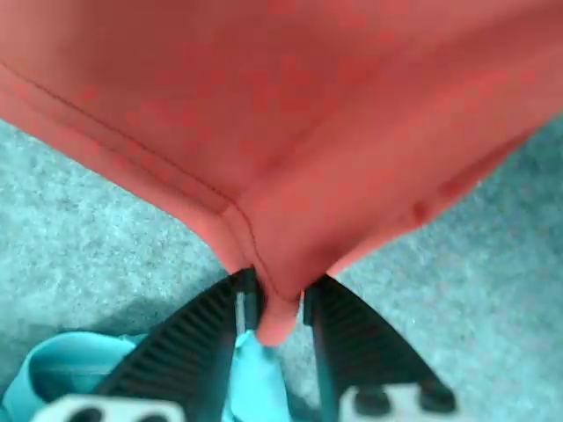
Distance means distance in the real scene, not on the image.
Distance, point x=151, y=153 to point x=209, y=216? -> 29 millimeters.
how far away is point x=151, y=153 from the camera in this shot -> 134 millimeters.
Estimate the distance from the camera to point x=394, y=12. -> 117 millimeters.
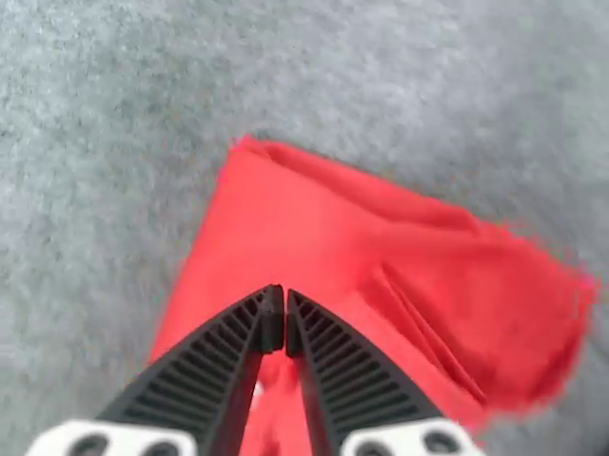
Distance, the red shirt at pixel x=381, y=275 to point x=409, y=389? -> 115 millimeters.
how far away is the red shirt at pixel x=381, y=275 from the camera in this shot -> 203 millimeters.
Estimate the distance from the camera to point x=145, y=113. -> 225 millimeters.
